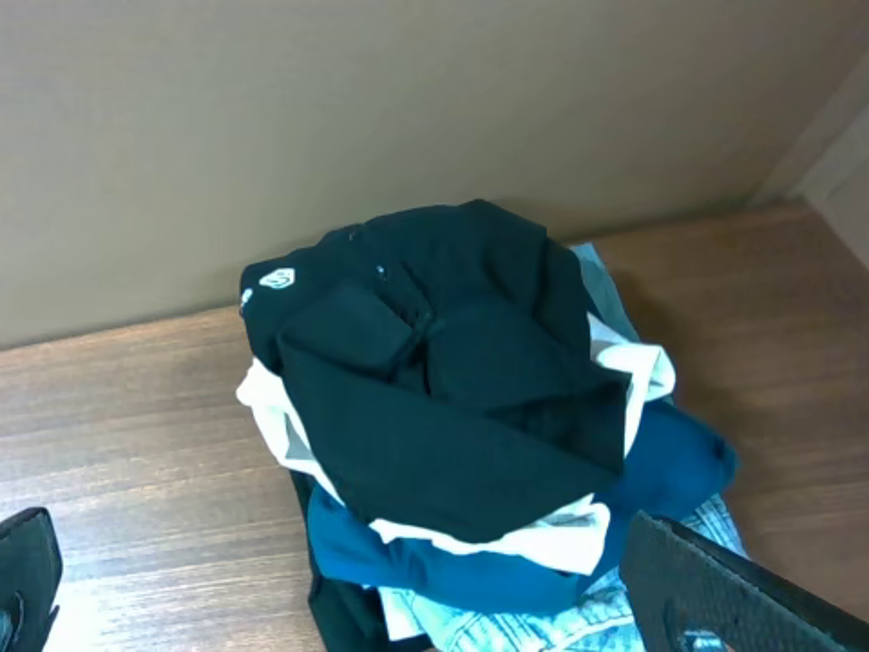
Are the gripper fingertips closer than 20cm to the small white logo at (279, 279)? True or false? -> False
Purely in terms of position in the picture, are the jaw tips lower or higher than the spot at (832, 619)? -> Higher
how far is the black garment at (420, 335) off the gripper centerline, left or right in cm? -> Right 3.7cm
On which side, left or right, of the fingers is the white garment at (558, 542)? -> Right
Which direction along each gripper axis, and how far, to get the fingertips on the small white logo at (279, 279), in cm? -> Left 4.8cm; down 5.7cm; forward 27.7cm
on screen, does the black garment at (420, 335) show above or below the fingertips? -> Above
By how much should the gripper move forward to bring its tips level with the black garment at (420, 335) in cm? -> Approximately 23.0cm
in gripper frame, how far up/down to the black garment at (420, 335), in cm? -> Down 7.3cm
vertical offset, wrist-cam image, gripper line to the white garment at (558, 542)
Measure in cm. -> Down 15.3cm
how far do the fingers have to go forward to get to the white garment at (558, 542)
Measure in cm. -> Approximately 15.3cm
